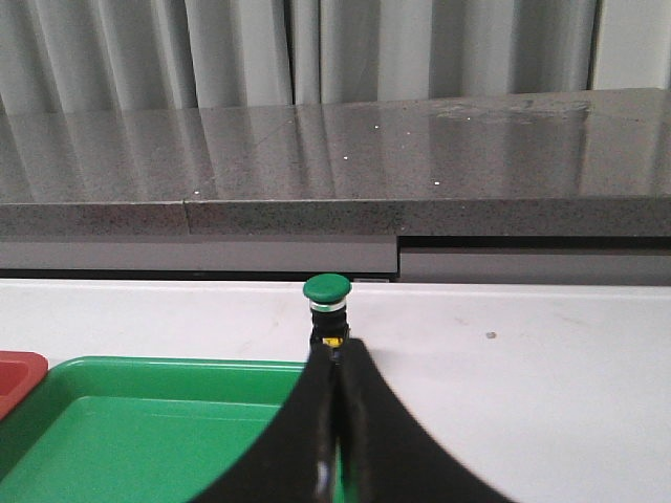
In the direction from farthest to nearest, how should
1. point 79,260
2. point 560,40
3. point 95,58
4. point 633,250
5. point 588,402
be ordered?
point 95,58 → point 560,40 → point 79,260 → point 633,250 → point 588,402

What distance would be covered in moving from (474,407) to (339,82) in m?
0.88

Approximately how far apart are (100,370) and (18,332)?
15.9 cm

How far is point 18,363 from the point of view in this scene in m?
0.42

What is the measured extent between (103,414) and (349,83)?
0.90 metres

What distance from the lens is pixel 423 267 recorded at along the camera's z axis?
0.55 meters

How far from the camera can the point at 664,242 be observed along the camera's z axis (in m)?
0.50

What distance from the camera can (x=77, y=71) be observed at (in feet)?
4.02

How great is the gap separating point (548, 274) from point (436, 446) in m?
0.50

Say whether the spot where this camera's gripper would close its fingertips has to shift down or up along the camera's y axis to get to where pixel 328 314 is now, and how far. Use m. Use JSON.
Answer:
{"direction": "down", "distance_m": 0.026}

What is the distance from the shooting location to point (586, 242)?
0.52 m

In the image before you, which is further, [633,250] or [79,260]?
[79,260]

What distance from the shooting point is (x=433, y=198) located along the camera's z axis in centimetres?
50.4

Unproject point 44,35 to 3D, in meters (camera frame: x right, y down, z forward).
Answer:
(-0.655, -0.465, 1.185)

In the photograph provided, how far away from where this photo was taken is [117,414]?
397mm

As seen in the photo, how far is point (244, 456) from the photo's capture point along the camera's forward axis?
0.237ft

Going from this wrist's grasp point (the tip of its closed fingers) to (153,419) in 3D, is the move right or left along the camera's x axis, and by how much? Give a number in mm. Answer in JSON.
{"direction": "left", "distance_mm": 137}

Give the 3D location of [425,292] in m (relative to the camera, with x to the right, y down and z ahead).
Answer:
(0.096, 0.055, 0.531)

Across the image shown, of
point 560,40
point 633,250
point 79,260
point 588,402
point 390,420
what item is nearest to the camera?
point 390,420

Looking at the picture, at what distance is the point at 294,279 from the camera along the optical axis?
582mm

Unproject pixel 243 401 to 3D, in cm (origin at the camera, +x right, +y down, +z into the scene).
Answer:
(-6.8, 12.5, 39.7)

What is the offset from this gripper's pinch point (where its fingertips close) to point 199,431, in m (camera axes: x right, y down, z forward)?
(-0.098, 0.106, 0.258)

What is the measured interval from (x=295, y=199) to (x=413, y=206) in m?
0.12

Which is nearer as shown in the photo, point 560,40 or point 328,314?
point 328,314

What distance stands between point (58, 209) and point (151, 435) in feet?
1.03

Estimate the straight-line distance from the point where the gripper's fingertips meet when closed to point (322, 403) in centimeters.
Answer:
3.1
